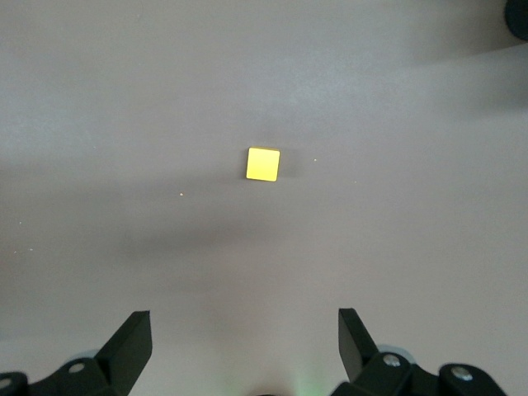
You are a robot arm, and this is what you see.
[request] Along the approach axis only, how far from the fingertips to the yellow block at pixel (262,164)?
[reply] 36.2cm forward.
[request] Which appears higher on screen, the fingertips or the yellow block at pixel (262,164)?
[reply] The yellow block at pixel (262,164).
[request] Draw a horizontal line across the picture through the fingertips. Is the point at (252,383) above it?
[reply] No.
